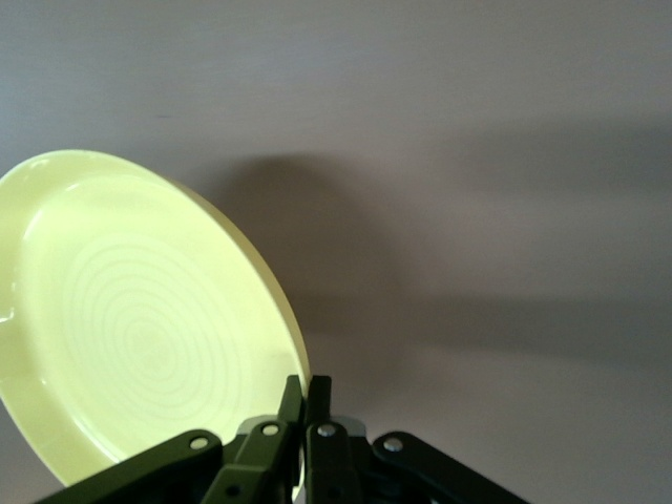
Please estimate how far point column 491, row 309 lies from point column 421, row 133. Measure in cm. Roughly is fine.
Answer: Somewhere around 10 centimeters.
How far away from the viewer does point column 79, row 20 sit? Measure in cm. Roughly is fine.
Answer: 23 centimeters.
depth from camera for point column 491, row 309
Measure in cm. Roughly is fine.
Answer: About 22 centimeters.
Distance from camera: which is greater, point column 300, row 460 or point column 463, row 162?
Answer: Looks like point column 463, row 162.
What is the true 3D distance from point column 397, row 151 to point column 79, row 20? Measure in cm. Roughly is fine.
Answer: Around 20 centimeters.
